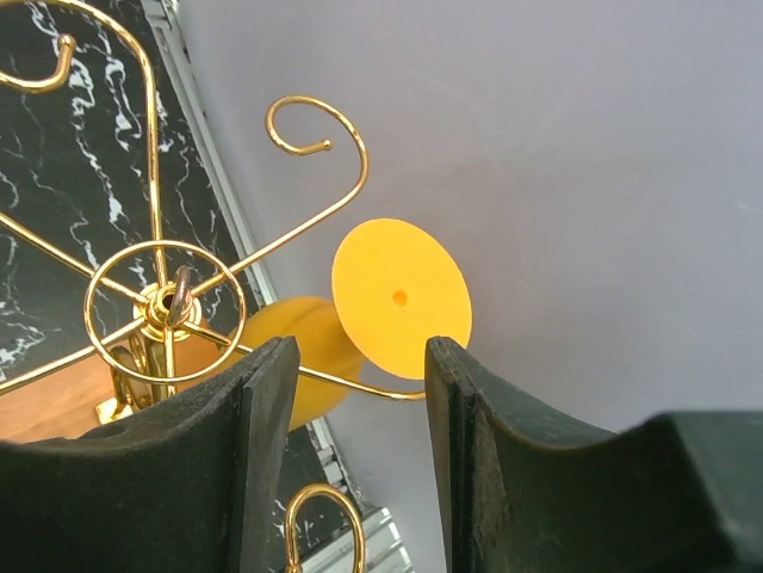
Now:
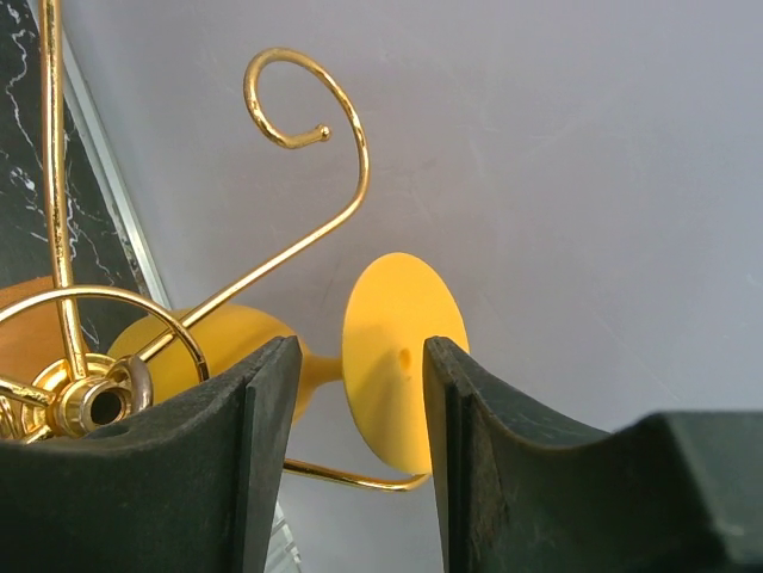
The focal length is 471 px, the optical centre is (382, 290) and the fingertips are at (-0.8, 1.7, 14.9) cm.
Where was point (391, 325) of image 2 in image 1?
[382, 271]
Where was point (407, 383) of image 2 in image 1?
[403, 315]
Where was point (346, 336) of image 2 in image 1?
[336, 286]
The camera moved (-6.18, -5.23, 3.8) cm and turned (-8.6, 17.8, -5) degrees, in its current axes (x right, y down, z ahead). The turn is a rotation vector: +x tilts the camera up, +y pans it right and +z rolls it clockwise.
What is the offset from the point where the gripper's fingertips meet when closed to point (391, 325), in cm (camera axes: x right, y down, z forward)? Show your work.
Match in image 1: (382, 271)
Lens distortion: small
Without the rotation = (382, 271) rotated by (8.6, -17.8, 5) degrees = (234, 189)
Shift in x = 234 - 391 = -157 px
Pixels from centre = 234 - 382 = -148 px
Depth = (focal length · move right - pixels from centre · move ahead) / shift = (471 · (-6.18) - (-148) · 3.8) / (-157) = (-2910.78 - (-562.4)) / (-157) = -2348.38 / (-157) = 15.0 cm
Right of the camera = (x - centre x) · depth / focal length = (391 - 382) · 15.0 / 471 = 0.3 cm
Down from the camera = (y - centre y) · depth / focal length = (325 - 290) · 15.0 / 471 = 1.1 cm
From the fingertips = (right, down, depth) - fingertips = (0.3, 1.1, 15.0) - (-0.8, 1.7, 14.9) = (1.1, -0.6, 0.1) cm
If I closed now, would that point be between the fingertips? yes
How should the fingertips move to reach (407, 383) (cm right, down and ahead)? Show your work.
Match in image 1: (403, 315)
Lens distortion: small
Without the rotation = (403, 315) rotated by (8.6, -17.8, 5) degrees = (254, 238)
Shift in x = 254 - 407 = -153 px
Pixels from centre = 254 - 382 = -128 px
Depth = (focal length · move right - pixels from centre · move ahead) / shift = (471 · (-6.18) - (-128) · 3.8) / (-153) = (-2910.78 - (-486.4)) / (-153) = -2424.38 / (-153) = 15.8 cm
Right of the camera = (x - centre x) · depth / focal length = (407 - 382) · 15.8 / 471 = 0.8 cm
Down from the camera = (y - centre y) · depth / focal length = (383 - 290) · 15.8 / 471 = 3.1 cm
From the fingertips = (right, down, depth) - fingertips = (0.8, 3.1, 15.8) - (-0.8, 1.7, 14.9) = (1.6, 1.4, 0.9) cm
If I closed now, would that point be between the fingertips? maybe
